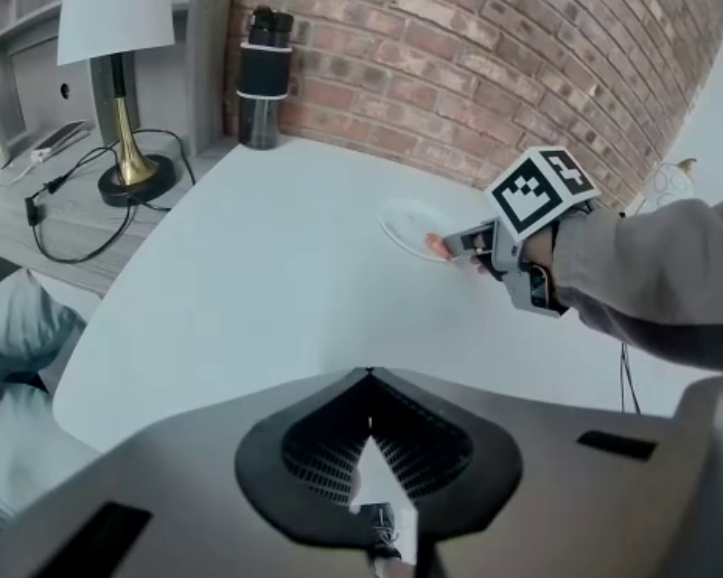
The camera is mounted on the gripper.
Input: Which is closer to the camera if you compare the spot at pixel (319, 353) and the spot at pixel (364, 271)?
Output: The spot at pixel (319, 353).
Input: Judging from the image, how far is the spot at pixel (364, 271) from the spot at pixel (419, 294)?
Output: 2.8 inches.
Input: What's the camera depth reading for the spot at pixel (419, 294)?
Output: 11.0 inches.
